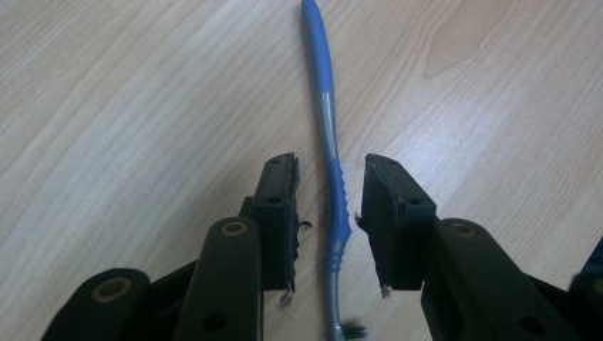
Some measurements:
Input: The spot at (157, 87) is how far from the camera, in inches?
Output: Looks like 5.6 inches.
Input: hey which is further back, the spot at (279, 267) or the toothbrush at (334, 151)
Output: Probably the toothbrush at (334, 151).
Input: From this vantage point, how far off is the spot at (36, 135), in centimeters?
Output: I'd say 13.6 centimeters.
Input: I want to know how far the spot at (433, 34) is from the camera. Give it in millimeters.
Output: It's about 161 millimeters away.
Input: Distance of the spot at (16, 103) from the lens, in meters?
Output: Maybe 0.137 meters.
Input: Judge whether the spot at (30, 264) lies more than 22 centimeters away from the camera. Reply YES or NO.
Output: NO
